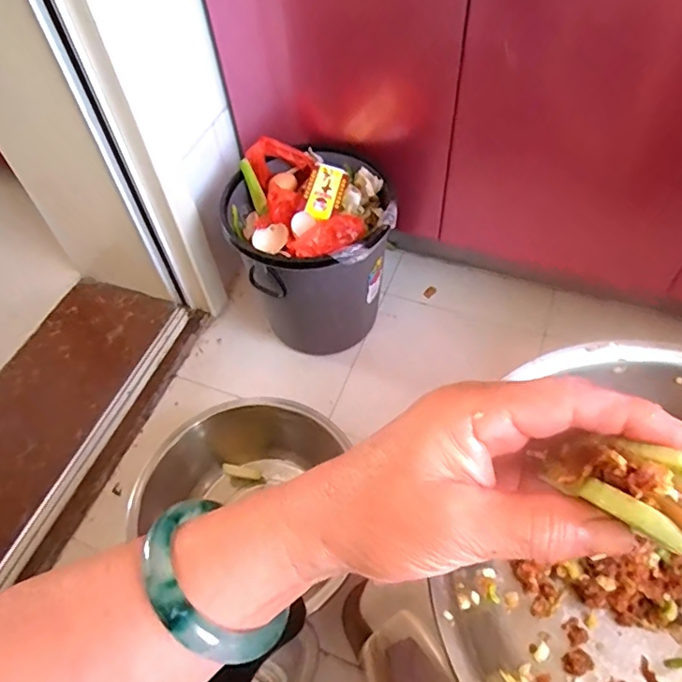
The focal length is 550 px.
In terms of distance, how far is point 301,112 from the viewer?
959 millimetres

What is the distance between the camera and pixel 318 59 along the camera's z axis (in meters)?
1.06

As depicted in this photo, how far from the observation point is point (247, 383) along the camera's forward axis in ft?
3.23

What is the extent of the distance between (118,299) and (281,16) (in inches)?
24.02

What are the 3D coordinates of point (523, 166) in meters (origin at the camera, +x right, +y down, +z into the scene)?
(0.403, -0.386, 1.220)

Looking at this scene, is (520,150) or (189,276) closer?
(189,276)

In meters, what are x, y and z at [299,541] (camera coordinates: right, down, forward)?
(-0.016, 0.076, 0.209)

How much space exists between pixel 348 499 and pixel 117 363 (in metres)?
0.92

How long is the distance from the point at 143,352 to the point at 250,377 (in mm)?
201

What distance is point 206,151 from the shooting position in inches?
35.04

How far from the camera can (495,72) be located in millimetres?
1165

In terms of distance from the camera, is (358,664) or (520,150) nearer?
(358,664)

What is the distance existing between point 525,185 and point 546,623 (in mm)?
1094

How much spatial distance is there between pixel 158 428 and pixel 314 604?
1.403 feet

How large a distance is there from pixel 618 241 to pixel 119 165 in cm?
101.1

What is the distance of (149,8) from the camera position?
72.5 cm

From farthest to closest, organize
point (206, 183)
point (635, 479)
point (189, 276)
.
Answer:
point (189, 276) > point (206, 183) > point (635, 479)

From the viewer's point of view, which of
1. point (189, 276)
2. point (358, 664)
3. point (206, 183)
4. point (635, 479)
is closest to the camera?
point (635, 479)

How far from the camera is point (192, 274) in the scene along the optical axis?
1.01 metres

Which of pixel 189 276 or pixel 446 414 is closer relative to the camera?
pixel 446 414

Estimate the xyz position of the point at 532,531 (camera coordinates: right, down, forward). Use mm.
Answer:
(63, 62, 180)

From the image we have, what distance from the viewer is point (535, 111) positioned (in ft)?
3.92

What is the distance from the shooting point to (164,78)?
78.7 cm
